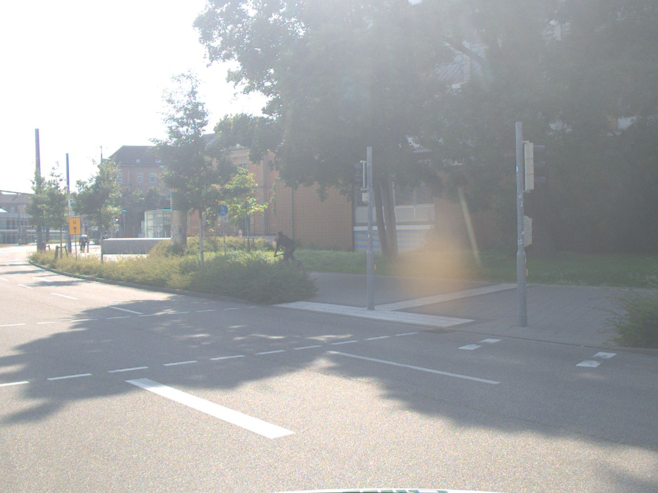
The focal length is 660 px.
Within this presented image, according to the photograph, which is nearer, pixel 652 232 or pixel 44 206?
pixel 652 232

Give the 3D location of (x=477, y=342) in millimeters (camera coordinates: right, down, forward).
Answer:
(2318, 1431, 10288)

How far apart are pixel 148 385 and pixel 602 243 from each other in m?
29.5

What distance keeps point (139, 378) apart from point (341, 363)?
8.30 ft

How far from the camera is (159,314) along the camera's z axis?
15172mm

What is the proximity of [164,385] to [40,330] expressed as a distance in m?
5.86

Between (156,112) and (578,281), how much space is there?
44.6 feet

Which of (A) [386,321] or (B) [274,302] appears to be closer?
(A) [386,321]

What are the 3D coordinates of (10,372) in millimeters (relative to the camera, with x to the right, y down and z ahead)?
(-3874, 1456, 8285)

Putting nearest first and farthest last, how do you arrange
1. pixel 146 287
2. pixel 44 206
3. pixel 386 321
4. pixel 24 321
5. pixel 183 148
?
1. pixel 386 321
2. pixel 24 321
3. pixel 183 148
4. pixel 146 287
5. pixel 44 206

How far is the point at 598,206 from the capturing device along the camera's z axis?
85.8 ft

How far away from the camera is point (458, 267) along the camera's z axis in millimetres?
22573

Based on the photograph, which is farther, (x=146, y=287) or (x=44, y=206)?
(x=44, y=206)

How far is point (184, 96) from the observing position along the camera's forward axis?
2164cm

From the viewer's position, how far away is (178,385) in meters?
7.39

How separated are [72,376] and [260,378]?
7.20ft

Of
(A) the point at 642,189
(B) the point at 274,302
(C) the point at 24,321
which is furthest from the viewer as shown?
(A) the point at 642,189

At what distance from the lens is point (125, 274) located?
2583cm

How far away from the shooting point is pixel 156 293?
21362 millimetres

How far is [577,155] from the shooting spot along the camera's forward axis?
67.0ft

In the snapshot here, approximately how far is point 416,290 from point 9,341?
1027cm

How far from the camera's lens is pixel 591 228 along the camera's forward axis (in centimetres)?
3039

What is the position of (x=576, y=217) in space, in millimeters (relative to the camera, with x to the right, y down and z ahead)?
(11326, -1276, 29845)
